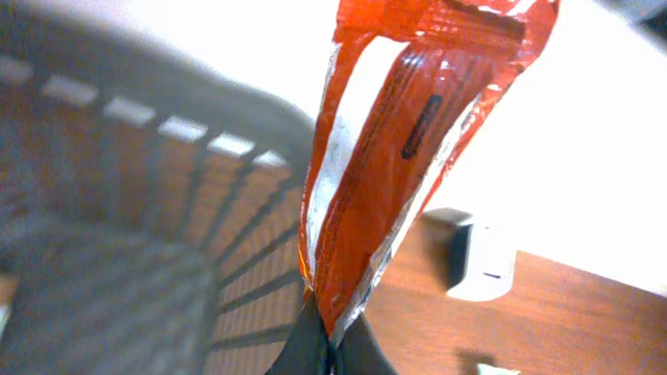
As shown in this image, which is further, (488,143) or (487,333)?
(487,333)

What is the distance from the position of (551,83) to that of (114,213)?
496 millimetres

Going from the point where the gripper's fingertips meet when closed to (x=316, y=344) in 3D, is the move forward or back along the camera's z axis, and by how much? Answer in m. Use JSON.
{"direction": "back", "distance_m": 0.031}

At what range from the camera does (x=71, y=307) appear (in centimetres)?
33.1

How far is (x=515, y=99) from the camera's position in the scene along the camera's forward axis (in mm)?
401

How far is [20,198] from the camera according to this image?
1.049ft

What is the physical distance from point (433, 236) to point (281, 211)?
1.457 feet

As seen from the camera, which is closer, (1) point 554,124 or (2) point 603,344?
(1) point 554,124

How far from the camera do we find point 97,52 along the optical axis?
0.194 m

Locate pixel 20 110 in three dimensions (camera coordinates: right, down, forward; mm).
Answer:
(-212, -52, 226)

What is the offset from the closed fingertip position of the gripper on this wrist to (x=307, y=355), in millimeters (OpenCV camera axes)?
(-4, -4, -35)

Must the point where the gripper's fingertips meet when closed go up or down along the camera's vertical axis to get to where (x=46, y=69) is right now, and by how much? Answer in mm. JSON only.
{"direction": "up", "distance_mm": 104}

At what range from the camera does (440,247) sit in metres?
0.642

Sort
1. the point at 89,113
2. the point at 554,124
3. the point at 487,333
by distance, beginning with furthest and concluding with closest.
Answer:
the point at 487,333 → the point at 554,124 → the point at 89,113

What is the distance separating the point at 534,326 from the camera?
659 mm

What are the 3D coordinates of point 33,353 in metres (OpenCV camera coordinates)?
(-0.273, 0.150, 0.305)

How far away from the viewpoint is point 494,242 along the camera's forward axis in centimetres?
59.0

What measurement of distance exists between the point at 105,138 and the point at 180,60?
9.1 centimetres

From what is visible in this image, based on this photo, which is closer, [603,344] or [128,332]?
[128,332]

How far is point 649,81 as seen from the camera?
367mm

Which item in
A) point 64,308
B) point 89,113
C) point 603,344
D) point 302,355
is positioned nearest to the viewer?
point 302,355

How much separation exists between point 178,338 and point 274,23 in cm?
34.7

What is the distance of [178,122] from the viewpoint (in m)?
0.234

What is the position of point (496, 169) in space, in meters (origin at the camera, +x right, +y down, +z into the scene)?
(0.251, -0.030, 0.523)

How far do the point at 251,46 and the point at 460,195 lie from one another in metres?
0.419

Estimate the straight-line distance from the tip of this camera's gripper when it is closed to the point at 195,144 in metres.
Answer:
0.199

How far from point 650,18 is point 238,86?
37.5cm
